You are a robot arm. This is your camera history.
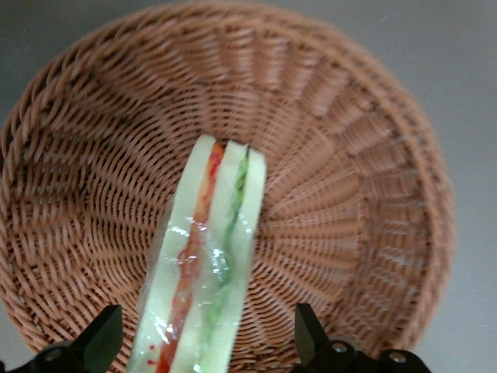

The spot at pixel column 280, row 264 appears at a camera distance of 22.7 cm.
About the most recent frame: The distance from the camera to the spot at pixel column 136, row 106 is 20.3 cm.
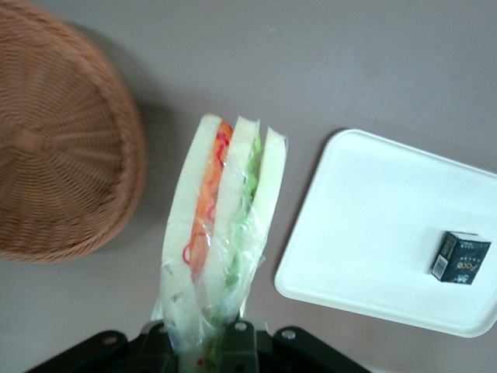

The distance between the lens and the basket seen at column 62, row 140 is 36.2 cm.
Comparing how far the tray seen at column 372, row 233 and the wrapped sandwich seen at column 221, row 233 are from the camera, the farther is the tray.
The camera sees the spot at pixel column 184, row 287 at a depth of 12.0 cm.
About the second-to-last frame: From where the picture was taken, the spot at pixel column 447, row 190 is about 17.8 cm away.
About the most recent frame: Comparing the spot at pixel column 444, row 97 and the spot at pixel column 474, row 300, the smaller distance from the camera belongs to the spot at pixel column 444, row 97.
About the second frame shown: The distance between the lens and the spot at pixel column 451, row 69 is 36.7 cm.
